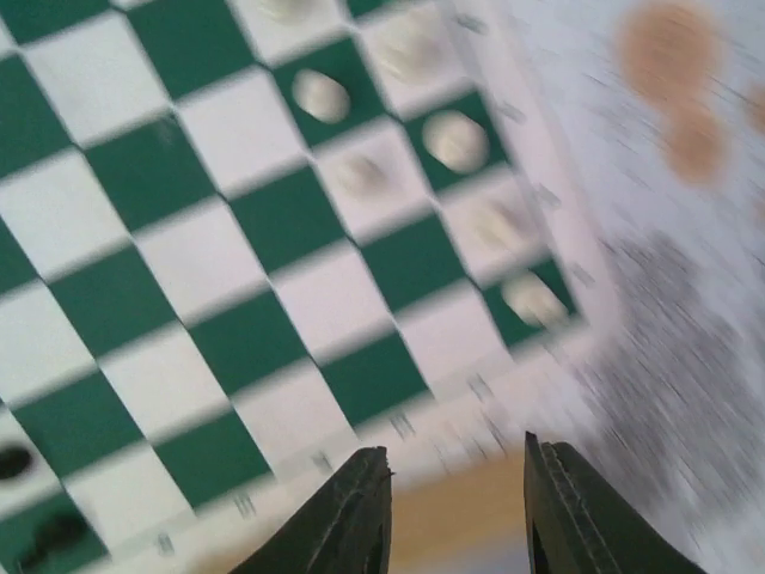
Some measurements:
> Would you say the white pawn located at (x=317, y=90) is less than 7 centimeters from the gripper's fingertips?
no
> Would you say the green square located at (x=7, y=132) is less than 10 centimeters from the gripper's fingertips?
no
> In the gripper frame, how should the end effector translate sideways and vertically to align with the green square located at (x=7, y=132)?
left by 16.6 centimeters / up by 4.5 centimeters
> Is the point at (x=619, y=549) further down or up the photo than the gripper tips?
down
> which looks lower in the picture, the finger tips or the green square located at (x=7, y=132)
the finger tips
